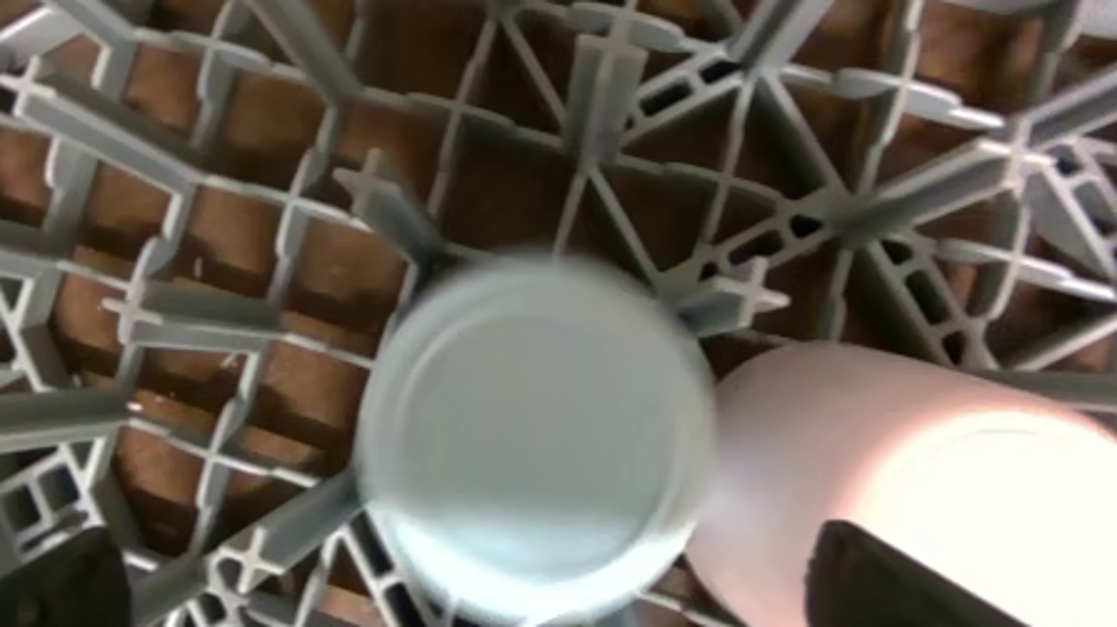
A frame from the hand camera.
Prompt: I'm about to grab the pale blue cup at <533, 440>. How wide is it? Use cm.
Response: Approx. 6.0 cm

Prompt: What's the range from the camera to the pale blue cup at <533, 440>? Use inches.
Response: Approx. 5.3 in

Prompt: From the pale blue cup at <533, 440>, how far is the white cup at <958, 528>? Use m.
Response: Approx. 0.065 m

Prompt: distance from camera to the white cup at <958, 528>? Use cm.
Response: Approx. 12.1 cm

